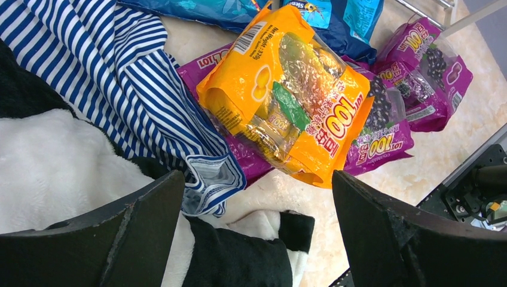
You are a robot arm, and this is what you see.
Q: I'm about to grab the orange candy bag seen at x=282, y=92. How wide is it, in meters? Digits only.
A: 0.158
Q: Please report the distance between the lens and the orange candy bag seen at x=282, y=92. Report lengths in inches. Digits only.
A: 10.1
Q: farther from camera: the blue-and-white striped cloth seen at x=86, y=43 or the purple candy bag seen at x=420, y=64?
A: purple candy bag
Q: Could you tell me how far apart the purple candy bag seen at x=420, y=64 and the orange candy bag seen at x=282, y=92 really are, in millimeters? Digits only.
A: 269
